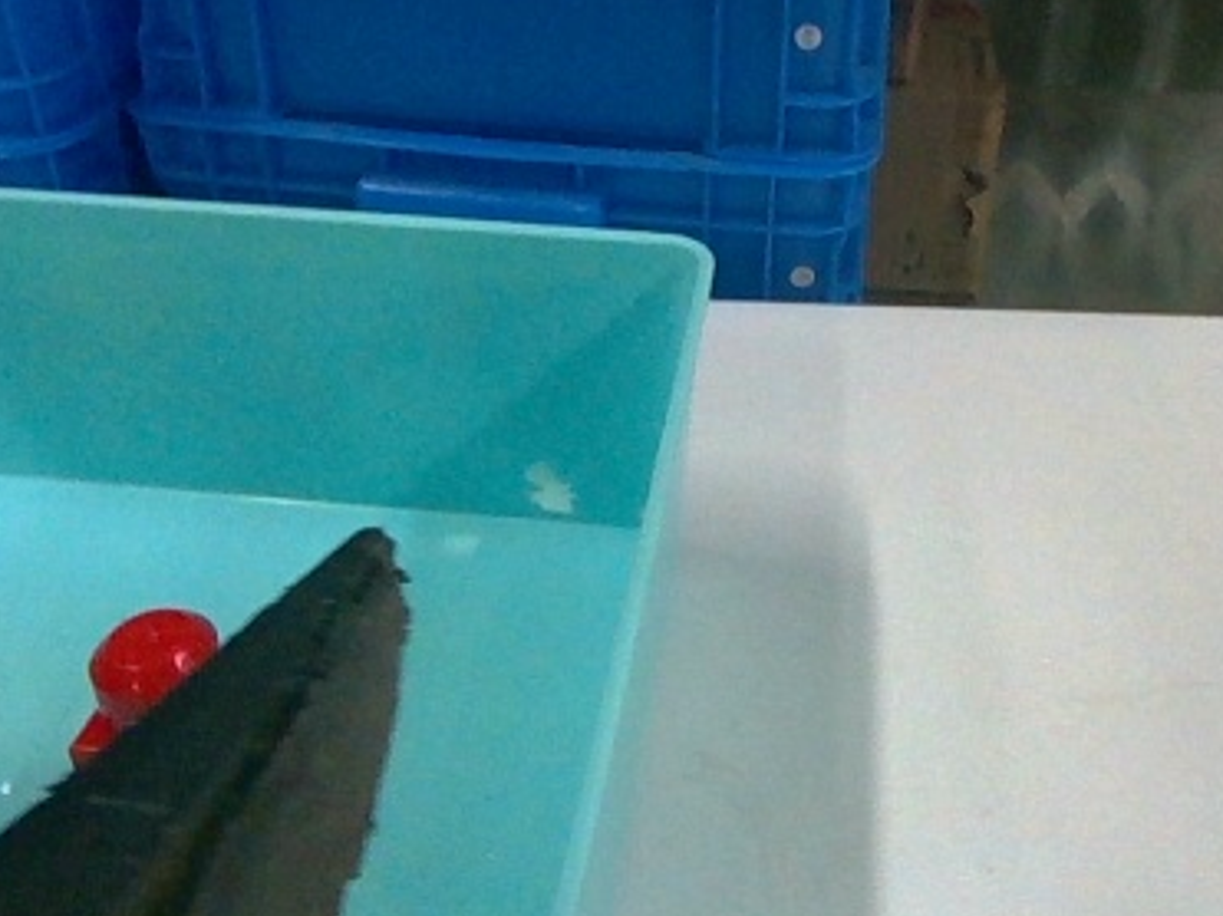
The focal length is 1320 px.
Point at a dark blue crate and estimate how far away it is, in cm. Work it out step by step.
Position in the image: (779, 222)
Opposite edges: (157, 181), (864, 232)
Apparent size = √((864 − 157)² + (232 − 181)²) = 709 px
Physical size ≈ 30.6 cm
Distance = focal length × physical size / apparent size = 1320 × 30.6 / 709 = 57.0 cm
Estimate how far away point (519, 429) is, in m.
0.391
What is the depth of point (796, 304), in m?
0.545
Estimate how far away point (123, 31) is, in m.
0.559
